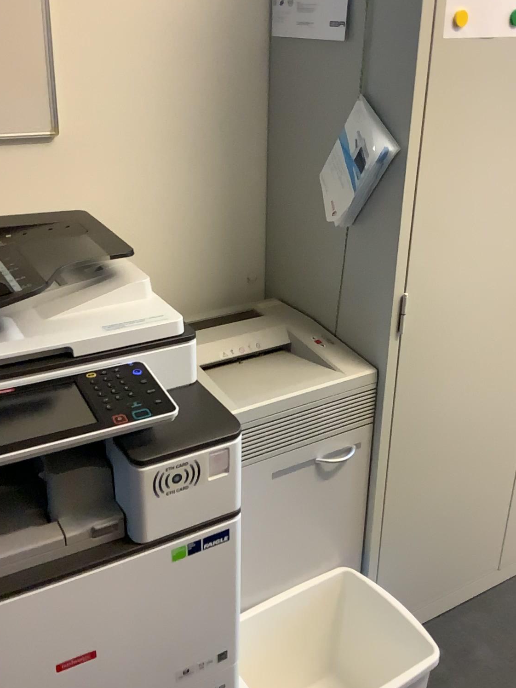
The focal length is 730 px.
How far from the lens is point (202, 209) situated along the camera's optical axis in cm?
177

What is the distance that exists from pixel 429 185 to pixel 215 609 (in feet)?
2.92

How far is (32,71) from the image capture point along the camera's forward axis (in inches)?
56.5

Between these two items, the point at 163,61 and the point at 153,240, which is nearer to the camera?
the point at 163,61

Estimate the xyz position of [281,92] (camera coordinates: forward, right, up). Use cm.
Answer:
(169, 5, 58)

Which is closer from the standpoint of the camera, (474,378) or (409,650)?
(409,650)

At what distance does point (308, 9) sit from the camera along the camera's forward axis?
1549mm

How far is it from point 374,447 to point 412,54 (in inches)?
33.0

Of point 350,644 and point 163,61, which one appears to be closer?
point 163,61

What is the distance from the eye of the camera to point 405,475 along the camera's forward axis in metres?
1.75

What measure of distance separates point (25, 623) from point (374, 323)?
34.0 inches

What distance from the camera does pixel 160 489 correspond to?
3.66 ft

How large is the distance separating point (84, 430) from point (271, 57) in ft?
3.47

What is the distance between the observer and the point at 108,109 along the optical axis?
5.12 feet

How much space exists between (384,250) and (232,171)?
0.51m

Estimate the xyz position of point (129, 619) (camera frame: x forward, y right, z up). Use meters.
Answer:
(1.17, -0.20, -0.43)

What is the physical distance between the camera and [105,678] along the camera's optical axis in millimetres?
1196

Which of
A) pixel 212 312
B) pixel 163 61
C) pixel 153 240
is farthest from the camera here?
pixel 212 312

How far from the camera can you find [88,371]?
1157 mm

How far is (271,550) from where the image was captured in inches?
63.7

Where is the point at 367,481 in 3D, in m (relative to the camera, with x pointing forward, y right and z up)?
(1.70, 0.25, -0.32)

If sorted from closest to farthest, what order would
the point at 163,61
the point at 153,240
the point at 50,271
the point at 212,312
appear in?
the point at 50,271 < the point at 163,61 < the point at 153,240 < the point at 212,312

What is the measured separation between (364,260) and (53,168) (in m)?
0.68
